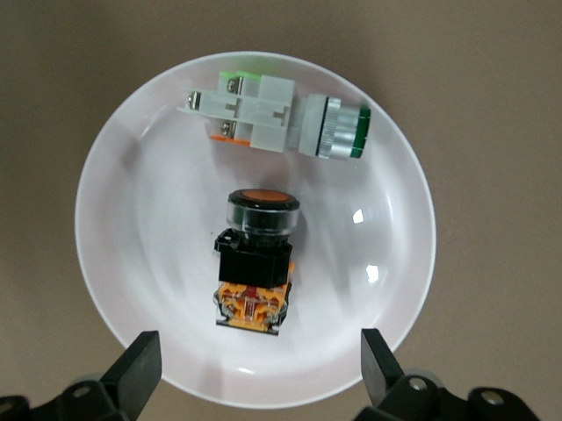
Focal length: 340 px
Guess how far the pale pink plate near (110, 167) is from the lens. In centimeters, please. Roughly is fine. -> 18
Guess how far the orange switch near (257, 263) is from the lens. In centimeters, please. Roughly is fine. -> 16
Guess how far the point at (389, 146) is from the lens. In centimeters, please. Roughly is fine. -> 16
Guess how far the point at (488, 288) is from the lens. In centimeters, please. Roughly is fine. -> 18
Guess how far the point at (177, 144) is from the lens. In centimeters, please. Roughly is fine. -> 18
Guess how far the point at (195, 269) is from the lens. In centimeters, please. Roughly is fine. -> 19
